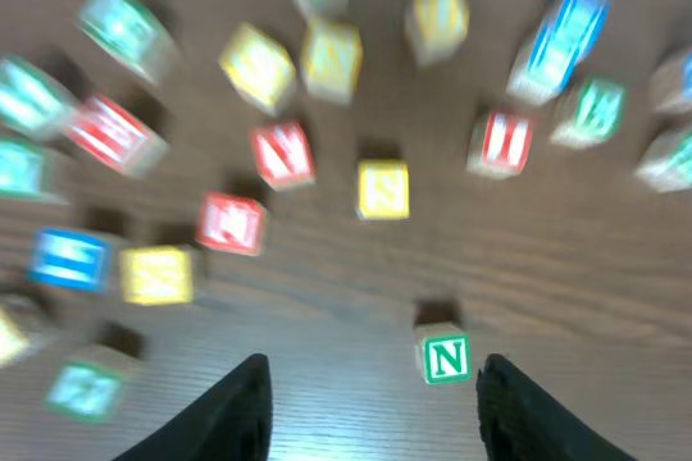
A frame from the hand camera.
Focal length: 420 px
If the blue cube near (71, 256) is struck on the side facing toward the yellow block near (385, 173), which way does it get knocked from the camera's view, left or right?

left

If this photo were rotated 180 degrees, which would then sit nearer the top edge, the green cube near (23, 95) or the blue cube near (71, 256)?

the blue cube

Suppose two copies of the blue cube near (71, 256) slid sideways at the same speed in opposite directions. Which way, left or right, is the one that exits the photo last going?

right

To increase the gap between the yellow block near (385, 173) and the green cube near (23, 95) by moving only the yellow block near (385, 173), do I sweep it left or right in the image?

right

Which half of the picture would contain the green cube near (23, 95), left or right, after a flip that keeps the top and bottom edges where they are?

right

